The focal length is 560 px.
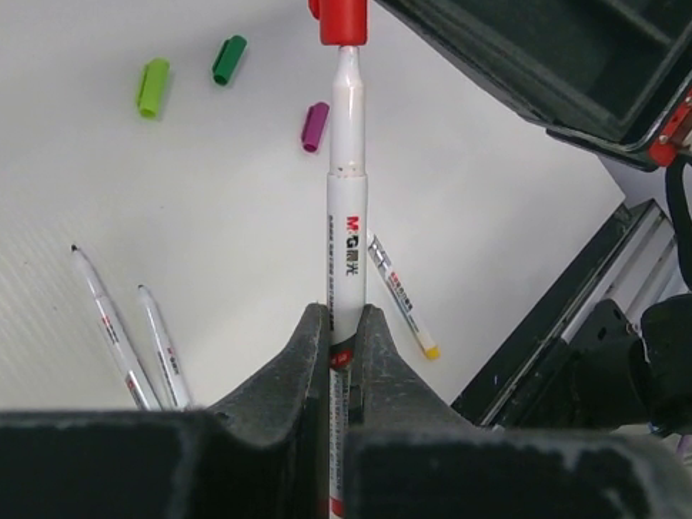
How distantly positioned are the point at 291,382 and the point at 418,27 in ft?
0.30

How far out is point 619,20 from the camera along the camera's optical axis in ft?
0.40

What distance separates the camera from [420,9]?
12.2 centimetres

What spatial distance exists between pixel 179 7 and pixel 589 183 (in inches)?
17.06

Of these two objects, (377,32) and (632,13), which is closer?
(632,13)

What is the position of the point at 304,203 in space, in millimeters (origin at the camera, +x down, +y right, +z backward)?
(-39, -28, -392)

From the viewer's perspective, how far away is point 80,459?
34 mm

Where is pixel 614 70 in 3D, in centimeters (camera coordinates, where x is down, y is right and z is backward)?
(-4.4, 6.2, -12.5)

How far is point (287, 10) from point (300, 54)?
4.2 centimetres

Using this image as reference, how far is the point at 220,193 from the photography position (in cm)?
36.2

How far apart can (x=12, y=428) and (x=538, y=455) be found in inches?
1.27

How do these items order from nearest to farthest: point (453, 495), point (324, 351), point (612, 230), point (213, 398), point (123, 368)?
1. point (453, 495)
2. point (324, 351)
3. point (123, 368)
4. point (213, 398)
5. point (612, 230)

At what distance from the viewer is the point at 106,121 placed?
34.1 cm

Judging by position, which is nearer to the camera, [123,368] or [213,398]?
[123,368]

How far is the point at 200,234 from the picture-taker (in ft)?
1.13

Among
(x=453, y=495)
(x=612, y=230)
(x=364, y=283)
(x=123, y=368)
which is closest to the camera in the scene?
(x=453, y=495)

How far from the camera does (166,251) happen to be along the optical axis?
33.1 centimetres

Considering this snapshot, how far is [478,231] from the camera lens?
46.9 cm

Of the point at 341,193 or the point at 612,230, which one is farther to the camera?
the point at 612,230

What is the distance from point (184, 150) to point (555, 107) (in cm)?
27.7

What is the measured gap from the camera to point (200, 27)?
40.1cm

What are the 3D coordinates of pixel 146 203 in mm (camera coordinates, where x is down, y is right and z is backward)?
(-33, -118, -336)

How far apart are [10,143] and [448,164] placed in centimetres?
32.1
